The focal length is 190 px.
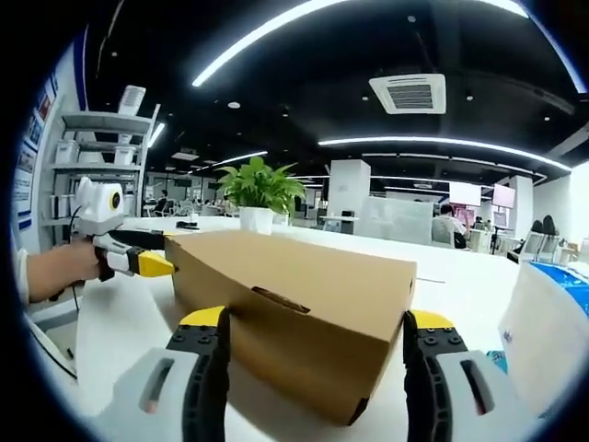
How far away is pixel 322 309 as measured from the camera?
3.47 inches

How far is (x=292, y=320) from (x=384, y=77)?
2500mm

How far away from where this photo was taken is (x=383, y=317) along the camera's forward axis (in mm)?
81

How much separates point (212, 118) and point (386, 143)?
387.2 centimetres

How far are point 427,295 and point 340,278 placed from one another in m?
0.28

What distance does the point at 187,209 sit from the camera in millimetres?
4784

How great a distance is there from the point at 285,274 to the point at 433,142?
15.349 feet

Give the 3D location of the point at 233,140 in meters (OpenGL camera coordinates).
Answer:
(-1.941, 2.115, -4.267)

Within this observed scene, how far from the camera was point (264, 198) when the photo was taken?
2.410ft

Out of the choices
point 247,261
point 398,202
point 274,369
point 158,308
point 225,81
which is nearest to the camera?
point 274,369

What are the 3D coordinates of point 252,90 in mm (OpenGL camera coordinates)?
(-902, 2083, -2389)

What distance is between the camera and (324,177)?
5522 millimetres

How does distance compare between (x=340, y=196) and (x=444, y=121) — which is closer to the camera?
(x=444, y=121)

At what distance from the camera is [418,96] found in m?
1.81

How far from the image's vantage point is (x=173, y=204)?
4.50 meters

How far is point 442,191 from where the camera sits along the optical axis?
4.74m

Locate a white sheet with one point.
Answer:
[548, 322]

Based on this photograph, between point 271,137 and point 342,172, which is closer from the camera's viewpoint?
point 271,137
